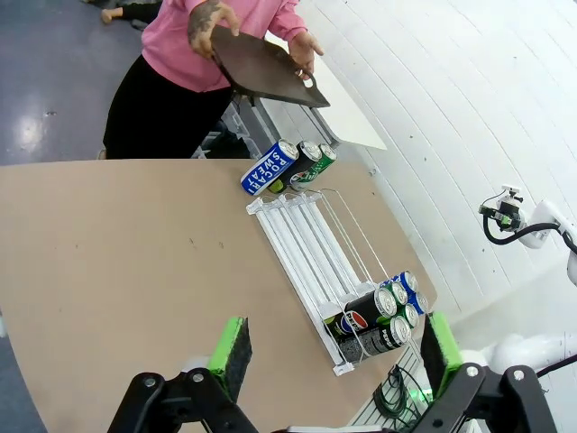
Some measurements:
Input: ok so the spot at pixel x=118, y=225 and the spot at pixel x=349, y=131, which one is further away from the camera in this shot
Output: The spot at pixel x=349, y=131
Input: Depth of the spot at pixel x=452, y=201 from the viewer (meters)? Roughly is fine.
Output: 1.8m
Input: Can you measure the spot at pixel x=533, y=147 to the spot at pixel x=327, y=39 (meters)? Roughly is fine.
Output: 1.6m
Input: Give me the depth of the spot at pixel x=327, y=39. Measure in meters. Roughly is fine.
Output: 2.1m
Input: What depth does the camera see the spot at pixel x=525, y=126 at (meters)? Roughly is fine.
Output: 1.5m
